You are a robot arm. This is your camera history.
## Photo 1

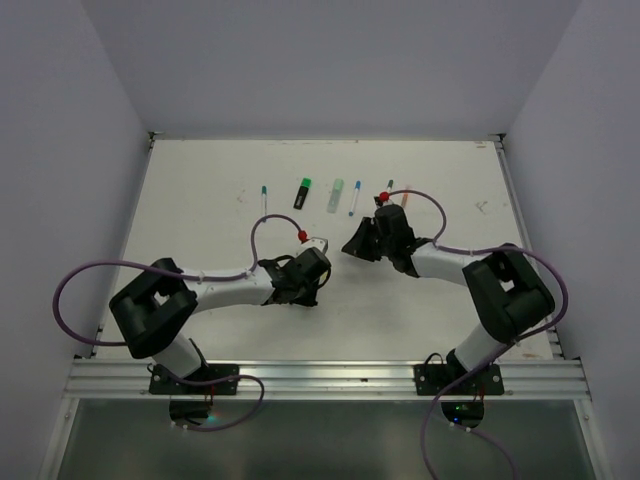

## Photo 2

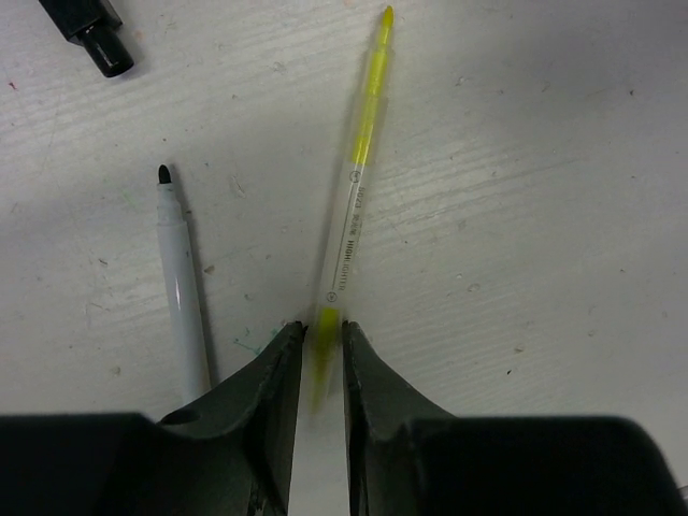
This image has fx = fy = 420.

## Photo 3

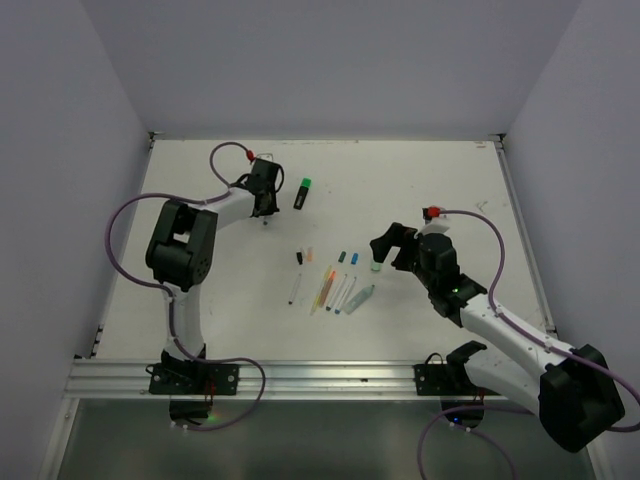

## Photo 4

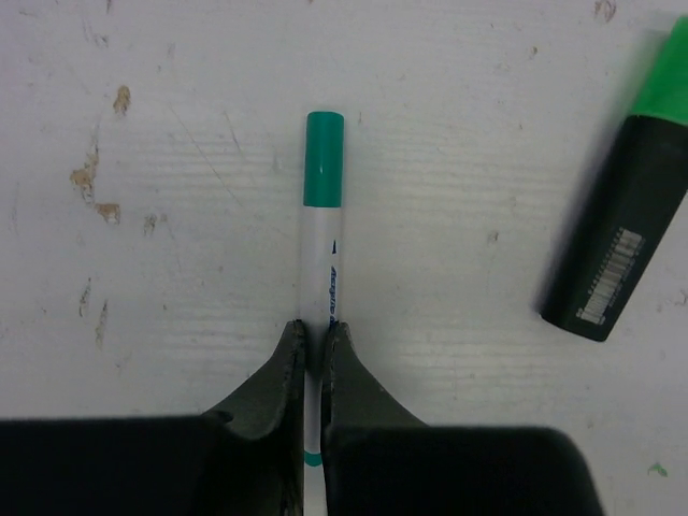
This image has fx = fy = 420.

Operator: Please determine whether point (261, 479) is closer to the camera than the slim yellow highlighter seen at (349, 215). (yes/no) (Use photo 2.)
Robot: yes
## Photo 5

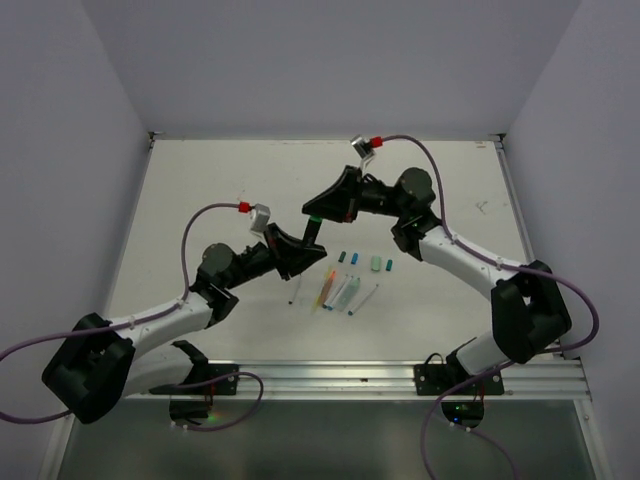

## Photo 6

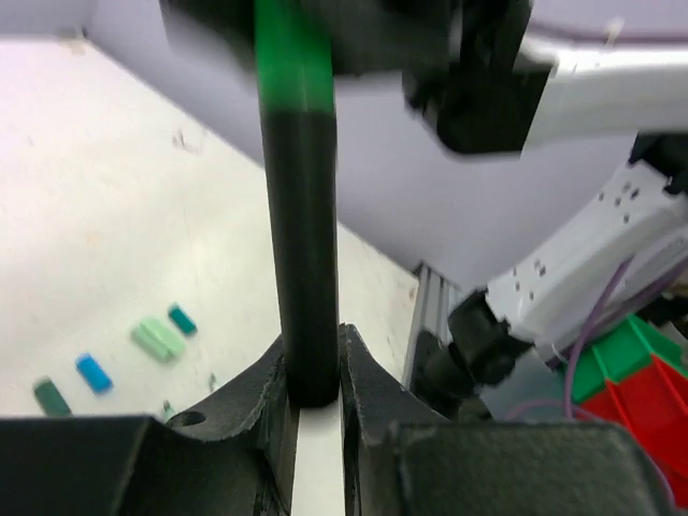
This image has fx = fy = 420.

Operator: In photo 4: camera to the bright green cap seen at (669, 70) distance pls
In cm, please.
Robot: around 12.7 centimetres
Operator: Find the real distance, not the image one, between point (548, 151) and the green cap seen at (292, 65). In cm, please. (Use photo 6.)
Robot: around 68.0 centimetres
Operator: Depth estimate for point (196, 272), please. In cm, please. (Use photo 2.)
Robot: around 13.9 centimetres
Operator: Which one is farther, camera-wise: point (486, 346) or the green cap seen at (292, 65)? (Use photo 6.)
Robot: point (486, 346)
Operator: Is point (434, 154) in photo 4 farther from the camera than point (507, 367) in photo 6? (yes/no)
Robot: no
